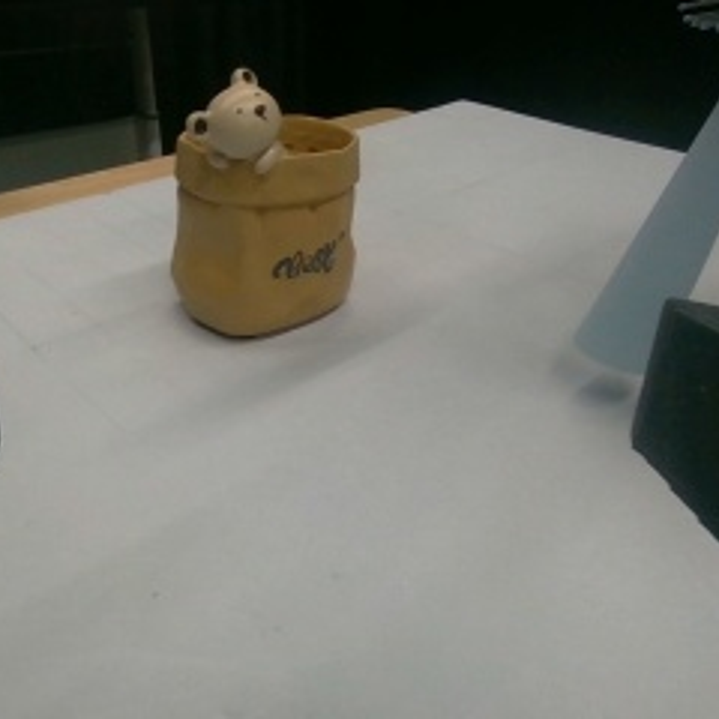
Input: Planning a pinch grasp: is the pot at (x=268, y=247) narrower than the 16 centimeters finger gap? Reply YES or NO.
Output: YES
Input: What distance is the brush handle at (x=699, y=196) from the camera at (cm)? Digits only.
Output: 20.8
